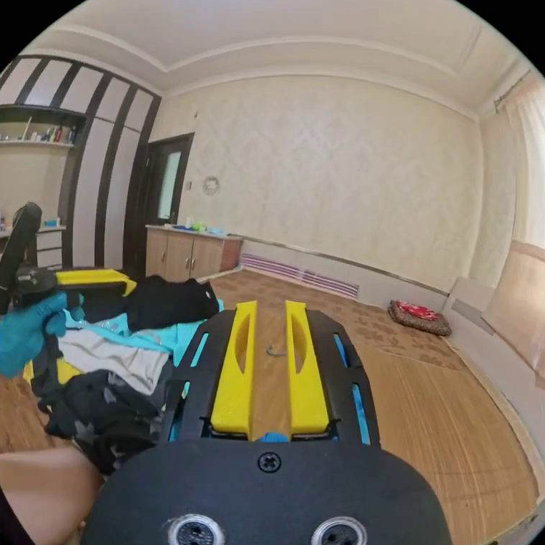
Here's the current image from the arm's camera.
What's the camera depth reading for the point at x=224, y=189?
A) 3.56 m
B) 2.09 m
B

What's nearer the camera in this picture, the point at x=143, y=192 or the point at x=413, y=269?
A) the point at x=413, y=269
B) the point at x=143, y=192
A

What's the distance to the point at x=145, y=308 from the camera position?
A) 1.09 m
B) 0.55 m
B

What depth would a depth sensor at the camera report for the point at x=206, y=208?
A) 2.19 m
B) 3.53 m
A

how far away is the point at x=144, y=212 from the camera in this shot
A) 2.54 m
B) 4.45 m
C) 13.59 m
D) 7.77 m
A

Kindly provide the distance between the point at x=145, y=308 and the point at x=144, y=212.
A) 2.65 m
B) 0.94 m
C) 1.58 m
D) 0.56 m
A

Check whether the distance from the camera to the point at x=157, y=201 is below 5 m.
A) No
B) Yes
B

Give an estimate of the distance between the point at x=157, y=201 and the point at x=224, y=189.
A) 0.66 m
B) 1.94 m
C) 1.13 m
C

